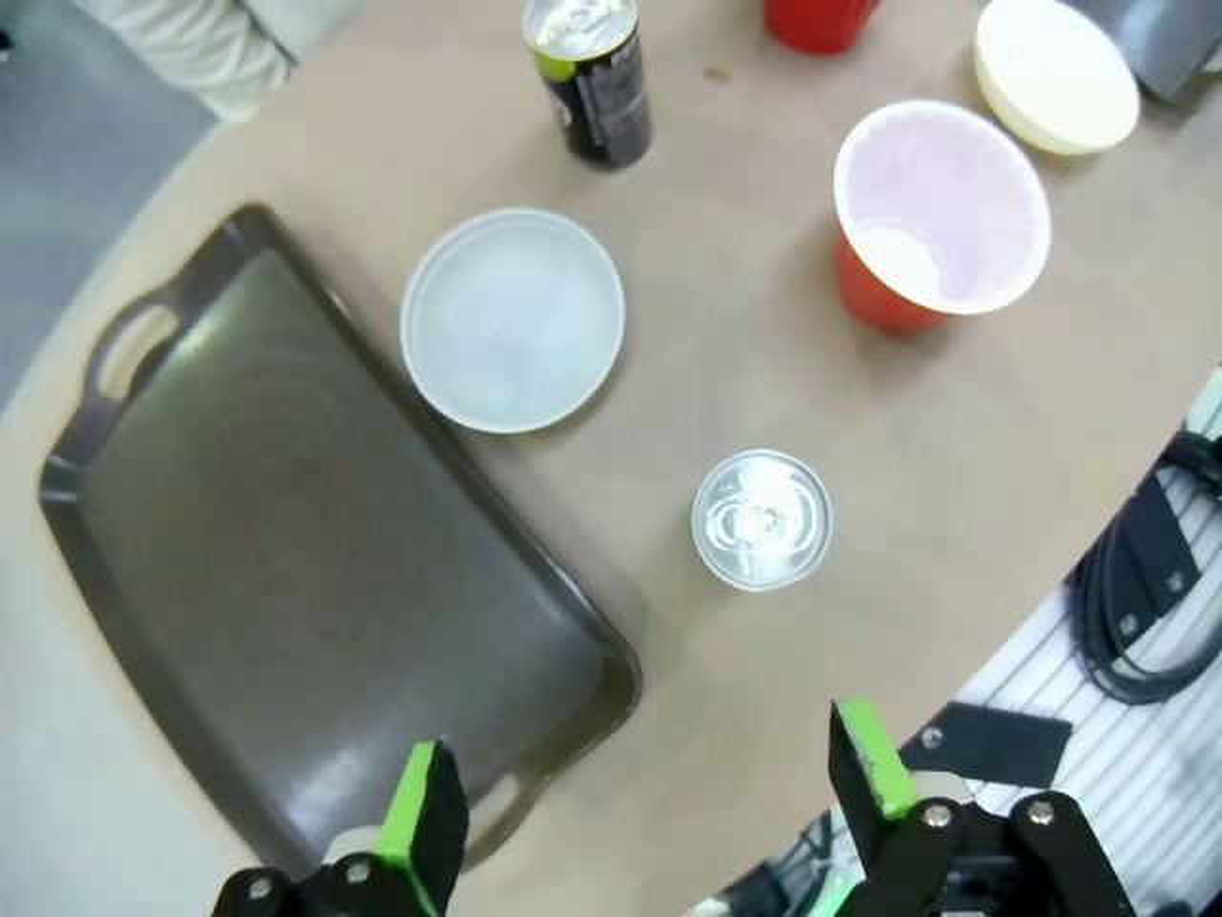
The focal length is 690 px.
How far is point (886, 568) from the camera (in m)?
0.366
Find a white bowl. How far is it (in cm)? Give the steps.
Pixel: (512, 318)
Opposite edges: (400, 320), (625, 320)
Apparent span = 625 - 400 = 225 px
True span ~ 11.6 cm
Distance from the camera = focal length * true span / apparent span = 690 * 11.6 / 225 = 35.6 cm
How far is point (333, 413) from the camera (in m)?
0.361
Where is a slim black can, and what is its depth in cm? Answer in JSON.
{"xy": [594, 73], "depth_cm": 28.6}
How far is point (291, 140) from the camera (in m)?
0.378
